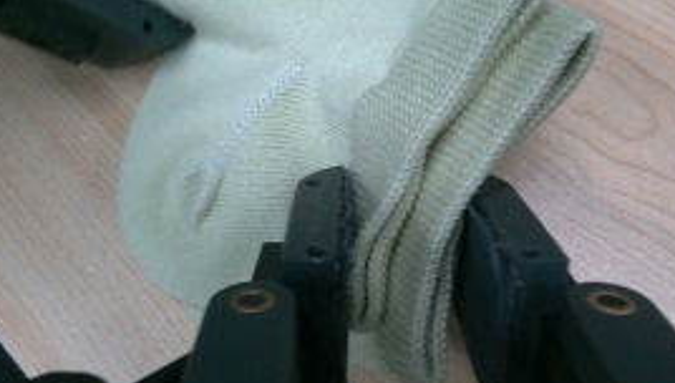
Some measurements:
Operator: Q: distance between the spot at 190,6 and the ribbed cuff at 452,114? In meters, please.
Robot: 0.058
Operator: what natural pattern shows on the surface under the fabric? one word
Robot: Grain
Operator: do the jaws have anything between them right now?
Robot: Yes, there is folded fabric between the jaws.
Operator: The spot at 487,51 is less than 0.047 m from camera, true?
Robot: No
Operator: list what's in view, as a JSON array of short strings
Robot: ["pale sock", "black gripper jaws", "light wooden surface"]
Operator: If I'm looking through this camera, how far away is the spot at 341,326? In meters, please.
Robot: 0.071
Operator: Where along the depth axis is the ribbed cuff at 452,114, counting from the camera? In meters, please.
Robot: 0.081
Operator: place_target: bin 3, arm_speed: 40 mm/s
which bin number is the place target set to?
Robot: The place target is bin 3.
